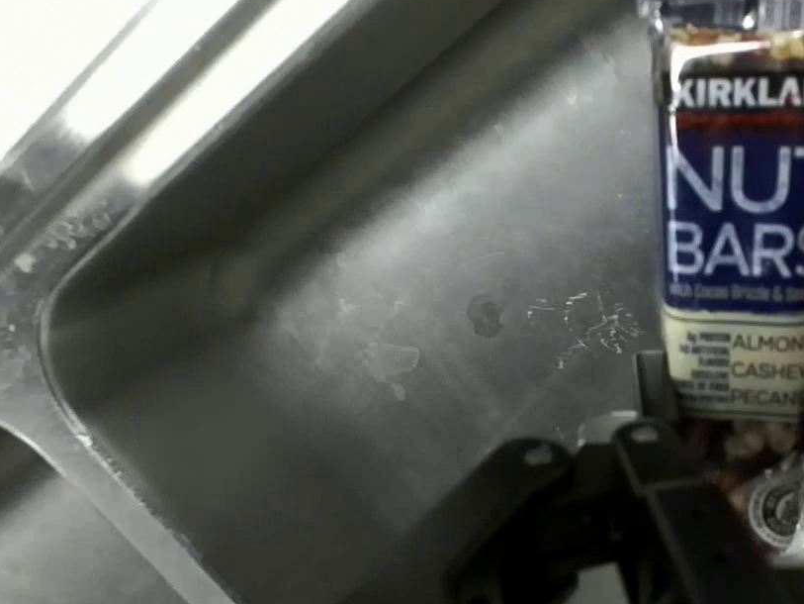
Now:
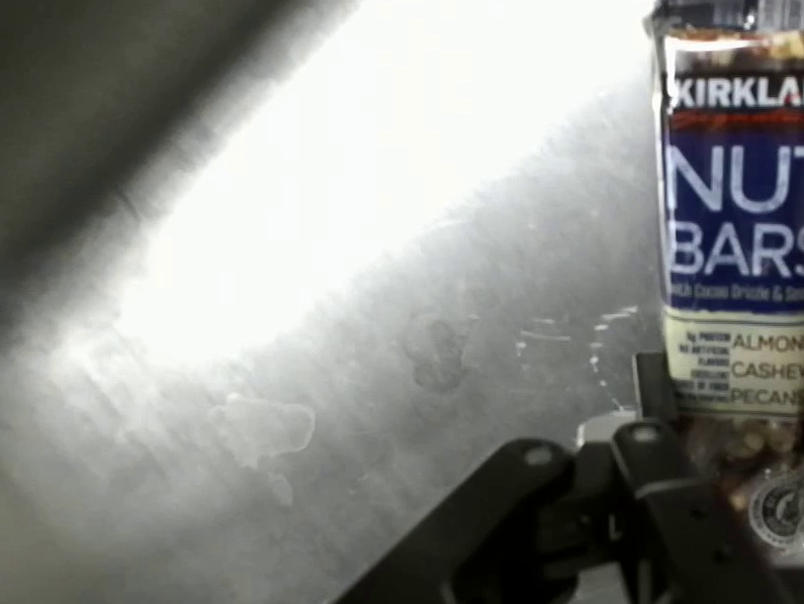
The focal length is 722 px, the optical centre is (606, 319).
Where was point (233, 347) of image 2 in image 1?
[374, 318]
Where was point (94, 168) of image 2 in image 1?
[303, 229]
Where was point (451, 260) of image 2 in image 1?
[493, 272]
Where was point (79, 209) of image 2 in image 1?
[292, 249]
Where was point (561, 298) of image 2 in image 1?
[548, 289]
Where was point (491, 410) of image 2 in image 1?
[514, 344]
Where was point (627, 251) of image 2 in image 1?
[580, 267]
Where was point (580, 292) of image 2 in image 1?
[558, 286]
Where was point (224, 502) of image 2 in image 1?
[366, 400]
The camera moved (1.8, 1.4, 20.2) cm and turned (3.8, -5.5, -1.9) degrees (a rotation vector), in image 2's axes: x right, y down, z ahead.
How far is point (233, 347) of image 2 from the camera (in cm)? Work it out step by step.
Same point in image 1: (374, 318)
Lens distortion: small
Corrected for the turn = (374, 318) rotated by (-3.8, 5.5, 1.9) degrees = (447, 359)
Disparity in x = 447 - 233 = 214 px
Pixels from centre = 447 - 606 = -159 px
Depth = (focal length * move right - pixels from centre * move ahead) / disparity = (722 * 1.8 - (-159) * 20.2) / 214 = (1299.6 - (-3211.8)) / 214 = 4511.4 / 214 = 21.1 cm
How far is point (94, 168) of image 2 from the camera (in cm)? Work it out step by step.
Same point in image 1: (303, 229)
Lens distortion: small
Corrected for the turn = (303, 229) rotated by (-3.8, 5.5, 1.9) degrees = (385, 271)
Disparity in x = 385 - 94 = 291 px
Pixels from centre = 385 - 606 = -221 px
Depth = (focal length * move right - pixels from centre * move ahead) / disparity = (722 * 1.8 - (-221) * 20.2) / 291 = (1299.6 - (-4464.2)) / 291 = 5763.8 / 291 = 19.8 cm
